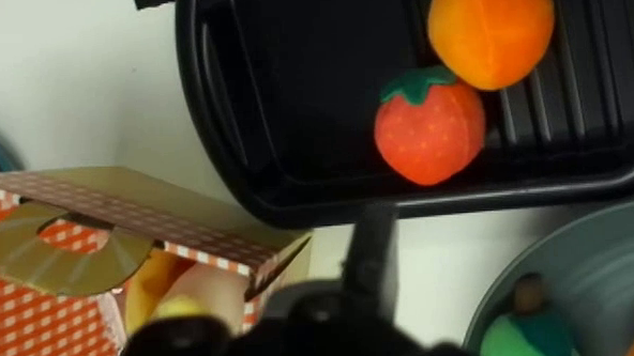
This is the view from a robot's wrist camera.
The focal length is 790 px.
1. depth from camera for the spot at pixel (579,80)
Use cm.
~34.6 centimeters.
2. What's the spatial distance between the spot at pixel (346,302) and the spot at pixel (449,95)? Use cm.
~23.3 centimeters.
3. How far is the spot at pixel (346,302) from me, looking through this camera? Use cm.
~12.0 centimeters.
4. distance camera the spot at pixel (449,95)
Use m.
~0.341 meters.
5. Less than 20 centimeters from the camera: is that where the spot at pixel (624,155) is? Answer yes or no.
No.
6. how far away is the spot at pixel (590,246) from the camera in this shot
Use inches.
~13.7 inches.
